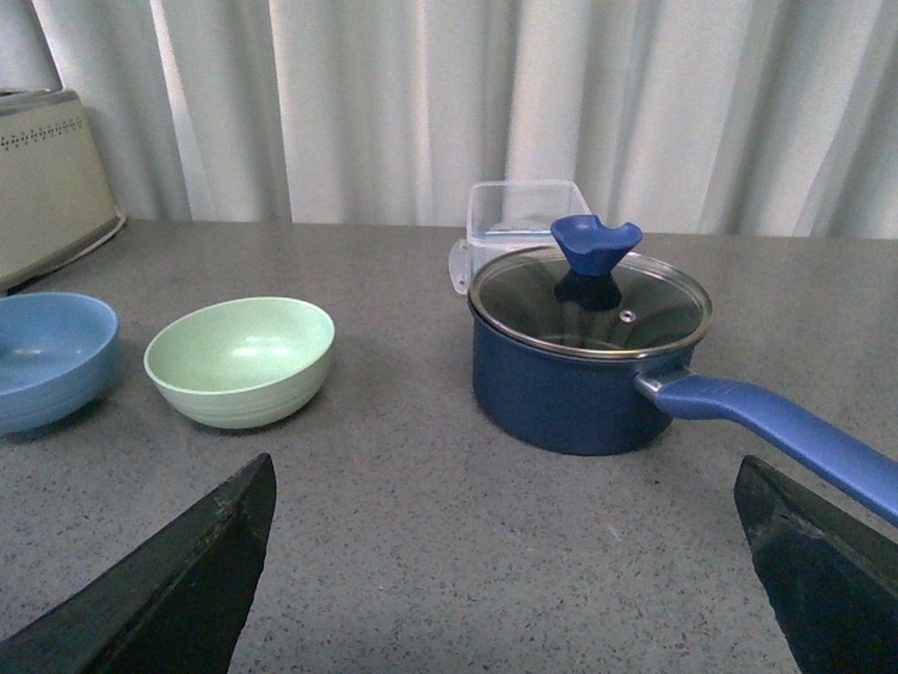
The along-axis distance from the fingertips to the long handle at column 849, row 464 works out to 10 cm.
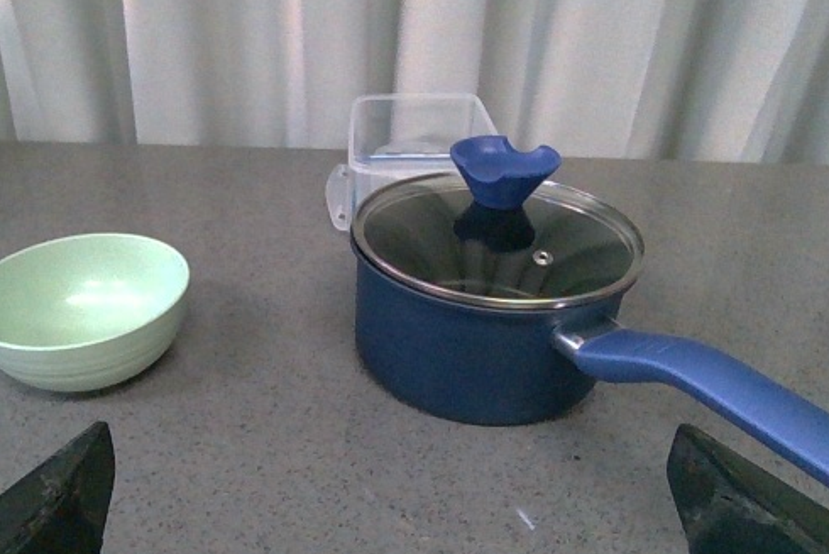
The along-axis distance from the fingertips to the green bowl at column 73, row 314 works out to 31 cm.
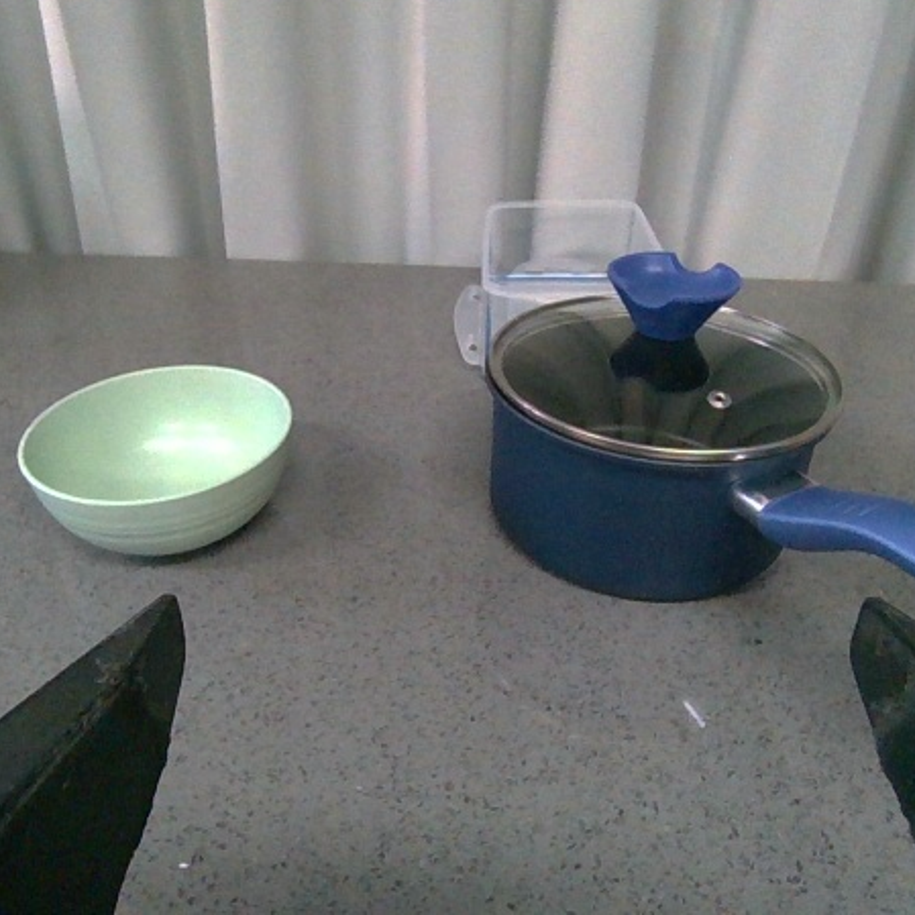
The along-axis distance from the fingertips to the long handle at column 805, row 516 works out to 17 cm.
